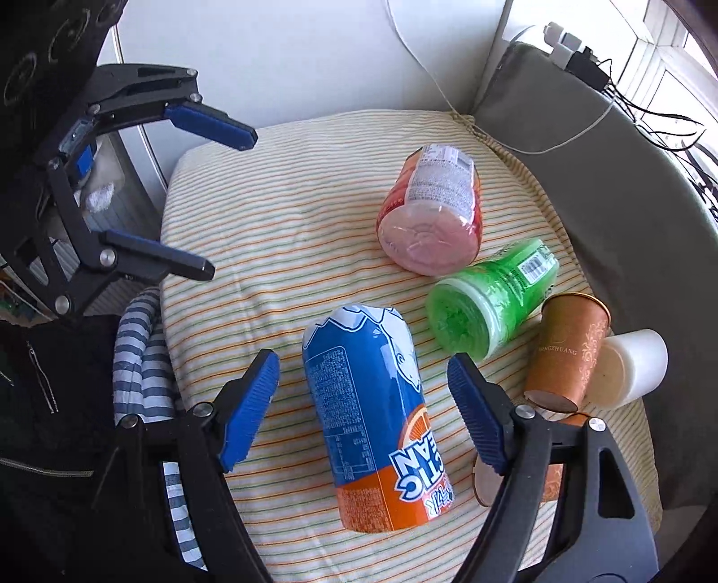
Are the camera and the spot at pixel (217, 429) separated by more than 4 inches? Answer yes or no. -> no
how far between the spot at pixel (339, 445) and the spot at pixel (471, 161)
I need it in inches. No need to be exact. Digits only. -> 10
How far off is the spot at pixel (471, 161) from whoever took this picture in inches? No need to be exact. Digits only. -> 9
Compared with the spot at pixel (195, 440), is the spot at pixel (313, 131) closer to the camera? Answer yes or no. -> no
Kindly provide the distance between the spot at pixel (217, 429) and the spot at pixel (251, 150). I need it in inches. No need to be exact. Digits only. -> 13
